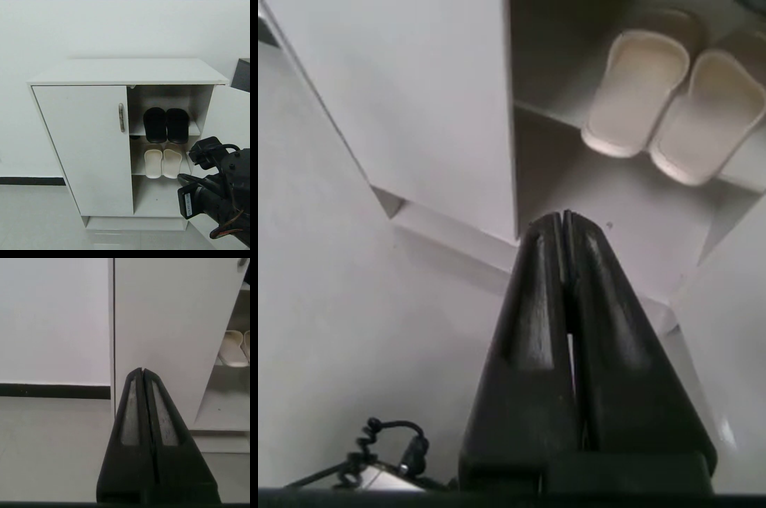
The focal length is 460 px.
1. Which is nearer to us in this shot, the cream slippers at (680,92) or the spot at pixel (333,343)?
[A] the spot at pixel (333,343) [B] the cream slippers at (680,92)
[B]
2. Work out how far the cream slippers at (680,92) is from the spot at pixel (443,226).
[A] 494 mm [B] 797 mm
[A]
3. Need the camera-distance difference: the spot at pixel (443,226) minus the spot at pixel (653,23).
[A] 344 mm [B] 83 mm [C] 169 mm
[A]
4. Kindly provide the distance between the spot at pixel (653,23) and the spot at pixel (333,343).
[A] 503 mm [B] 713 mm [C] 1012 mm [D] 1435 mm
[B]
